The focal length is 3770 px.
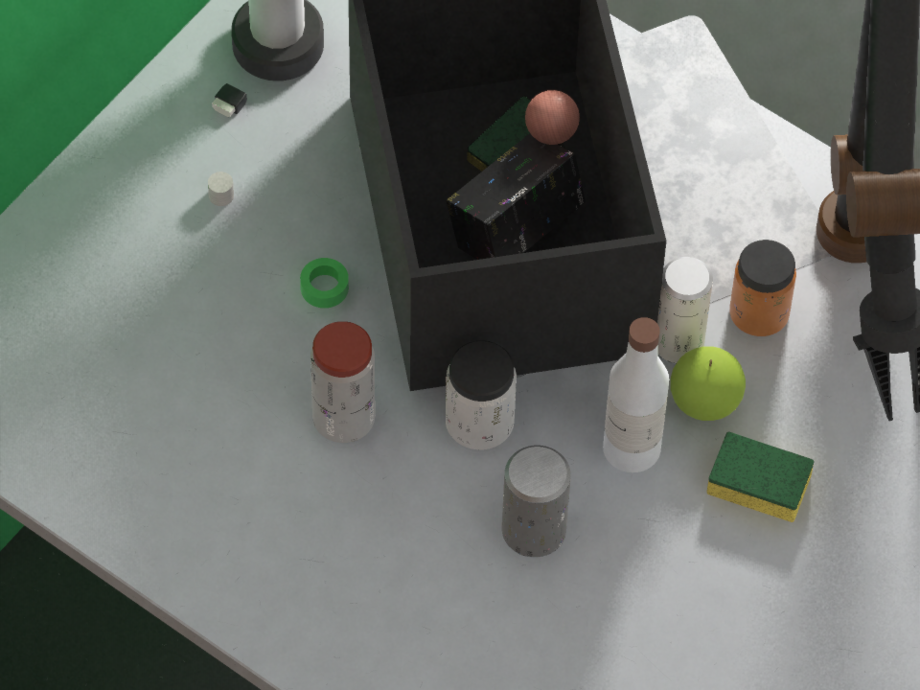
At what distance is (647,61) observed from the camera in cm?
416.4

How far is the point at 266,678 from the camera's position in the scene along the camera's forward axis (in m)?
3.76

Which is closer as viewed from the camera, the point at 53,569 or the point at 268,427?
the point at 268,427

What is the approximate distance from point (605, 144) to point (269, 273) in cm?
38.3

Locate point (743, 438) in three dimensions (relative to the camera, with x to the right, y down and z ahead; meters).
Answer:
(0.291, 0.096, 3.879)

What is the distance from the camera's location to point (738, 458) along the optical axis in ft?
12.68

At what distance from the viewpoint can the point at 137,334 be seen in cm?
397.0

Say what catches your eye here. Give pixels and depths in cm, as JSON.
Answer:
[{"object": "jar", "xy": [480, 395], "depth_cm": 381.0}, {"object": "plug", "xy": [229, 100], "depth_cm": 411.0}]

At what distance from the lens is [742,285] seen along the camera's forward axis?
12.850 ft

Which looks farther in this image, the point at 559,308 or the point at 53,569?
the point at 53,569

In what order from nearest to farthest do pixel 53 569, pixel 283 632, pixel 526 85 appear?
pixel 283 632 → pixel 526 85 → pixel 53 569

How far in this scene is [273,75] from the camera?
13.549 feet

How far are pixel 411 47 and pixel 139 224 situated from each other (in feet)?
1.14

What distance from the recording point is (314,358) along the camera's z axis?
379.7cm

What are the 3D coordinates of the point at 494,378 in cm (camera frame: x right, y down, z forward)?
(3.5, 3.3, 381.9)

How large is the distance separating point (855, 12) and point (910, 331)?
0.97 metres

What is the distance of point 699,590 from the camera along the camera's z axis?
382.2cm

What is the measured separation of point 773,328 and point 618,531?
0.946 ft
